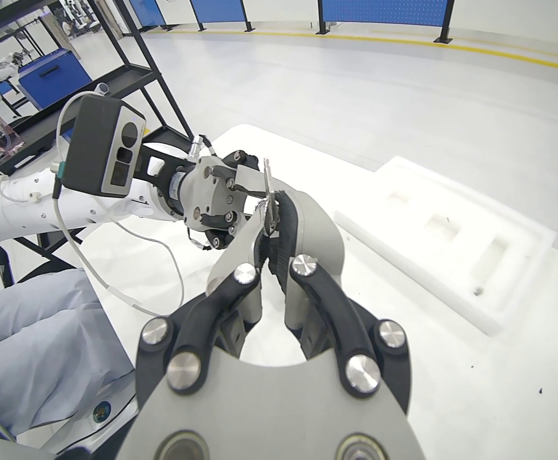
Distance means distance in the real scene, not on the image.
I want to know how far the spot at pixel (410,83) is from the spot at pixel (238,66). 203 cm.
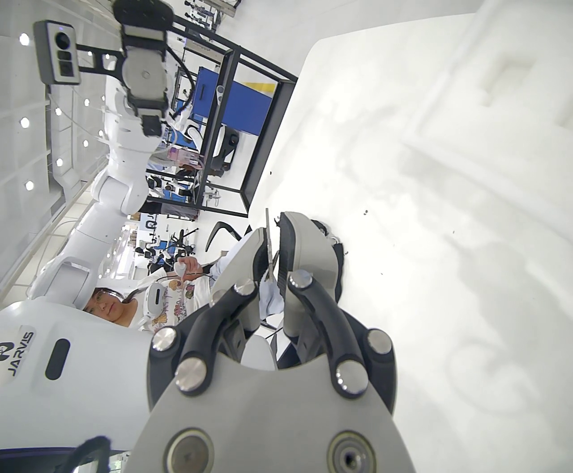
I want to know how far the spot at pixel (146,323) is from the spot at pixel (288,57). 272 cm.
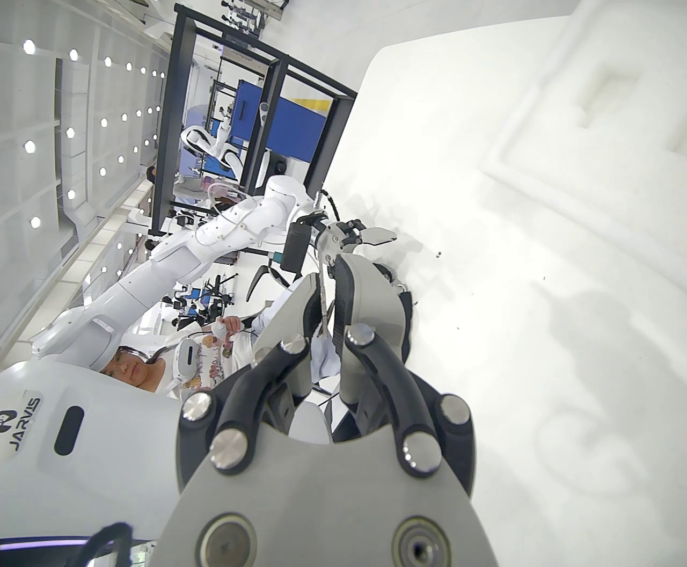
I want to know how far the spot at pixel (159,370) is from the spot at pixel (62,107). 568 cm.
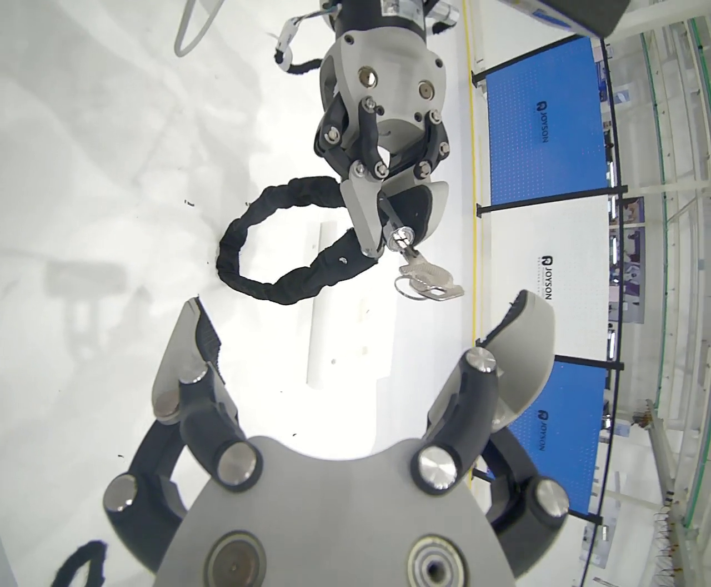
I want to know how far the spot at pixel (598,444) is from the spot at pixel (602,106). 328 cm.
